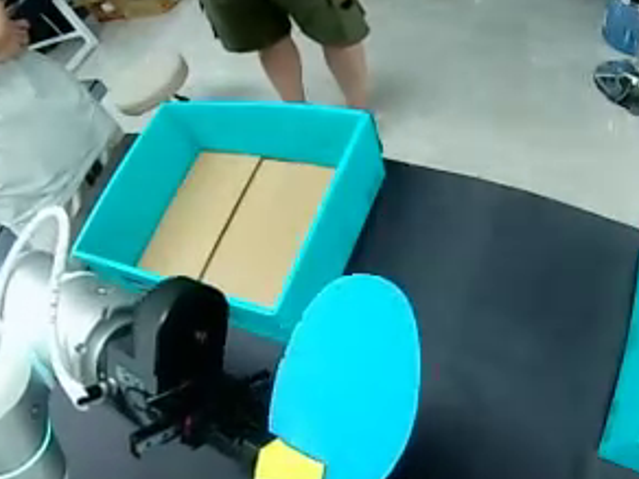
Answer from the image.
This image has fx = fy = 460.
Q: How far does the camera sit from point (x=605, y=337)? In centimetres, please.
A: About 49.8 centimeters.
Q: Looking at this photo, would you say point (x=399, y=66) is nearer to the camera than point (x=189, y=125)?
A: No.
Q: Please report the distance between the lens and point (x=545, y=353). In centimetres, please.
A: About 51.2 centimeters.
Q: Given 100 centimeters, is point (x=451, y=416) nearer the camera than that?
A: Yes.
Q: What's the z-distance of point (x=611, y=193) from the camera? In centimetres, please.
A: About 145.7 centimeters.
Q: Less than 100 centimeters between the lens and point (x=456, y=226)?
A: Yes.
